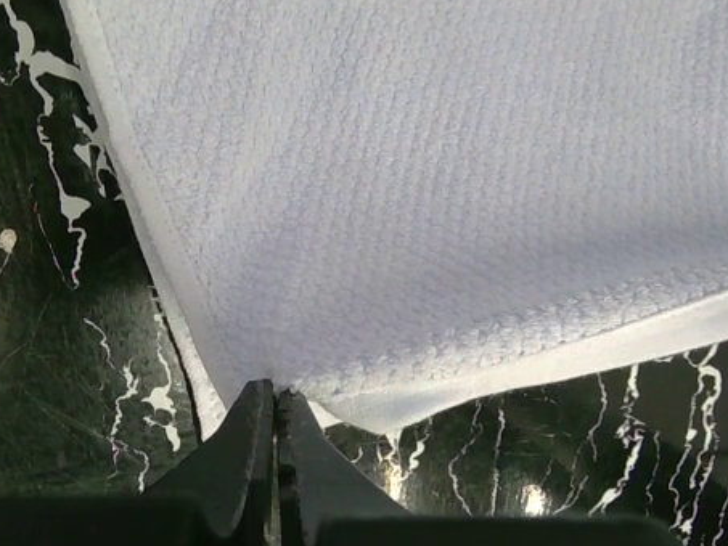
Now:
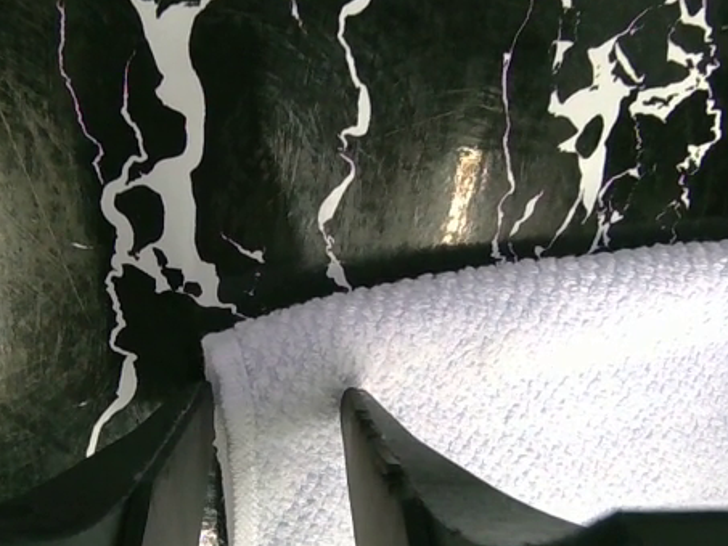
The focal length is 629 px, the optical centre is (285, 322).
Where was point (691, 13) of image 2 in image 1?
out of view
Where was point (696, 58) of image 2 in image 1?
out of view
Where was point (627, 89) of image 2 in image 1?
out of view
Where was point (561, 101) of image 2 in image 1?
out of view
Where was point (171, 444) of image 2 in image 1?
on the gripper
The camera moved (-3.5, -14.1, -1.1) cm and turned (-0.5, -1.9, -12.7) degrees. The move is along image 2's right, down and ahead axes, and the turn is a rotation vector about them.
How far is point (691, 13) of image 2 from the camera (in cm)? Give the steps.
Match in image 1: out of view, so can't triangulate
Depth ≈ 14.1 cm
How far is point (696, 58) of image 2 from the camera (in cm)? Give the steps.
Match in image 1: out of view, so can't triangulate
Depth ≈ 14.6 cm
